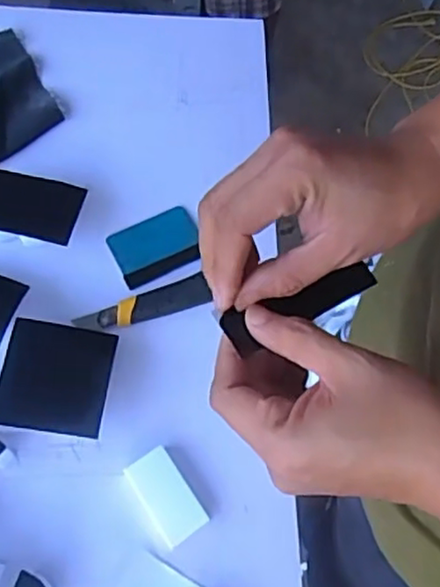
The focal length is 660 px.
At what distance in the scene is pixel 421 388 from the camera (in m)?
0.319

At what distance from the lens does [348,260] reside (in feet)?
1.132

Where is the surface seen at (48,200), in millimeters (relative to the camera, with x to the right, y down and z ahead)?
(-183, -99, 705)

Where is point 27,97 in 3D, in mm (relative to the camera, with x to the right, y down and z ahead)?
(-233, -237, 787)

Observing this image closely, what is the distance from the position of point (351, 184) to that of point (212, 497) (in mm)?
399

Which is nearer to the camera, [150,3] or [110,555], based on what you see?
[110,555]

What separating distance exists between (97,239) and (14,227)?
0.302ft

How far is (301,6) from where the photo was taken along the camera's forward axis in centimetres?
185.9

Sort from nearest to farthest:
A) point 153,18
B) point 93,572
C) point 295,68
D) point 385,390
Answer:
point 385,390 < point 93,572 < point 153,18 < point 295,68

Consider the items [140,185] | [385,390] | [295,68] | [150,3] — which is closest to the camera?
[385,390]

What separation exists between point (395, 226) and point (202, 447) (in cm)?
39.0

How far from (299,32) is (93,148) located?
1.254m

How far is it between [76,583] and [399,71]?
5.388 feet

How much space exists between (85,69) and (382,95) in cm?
117.9

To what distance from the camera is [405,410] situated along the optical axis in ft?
1.026

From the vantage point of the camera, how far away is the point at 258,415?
12.72 inches

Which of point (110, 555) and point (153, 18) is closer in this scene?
point (110, 555)

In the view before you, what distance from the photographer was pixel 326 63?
1.814 m

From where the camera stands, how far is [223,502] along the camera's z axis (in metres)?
0.632

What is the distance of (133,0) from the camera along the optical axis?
1618 millimetres

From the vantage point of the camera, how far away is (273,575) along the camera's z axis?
61.1 cm

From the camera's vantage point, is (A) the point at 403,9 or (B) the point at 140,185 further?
(A) the point at 403,9

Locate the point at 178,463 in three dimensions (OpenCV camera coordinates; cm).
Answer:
(-3.9, 15.9, 64.1)
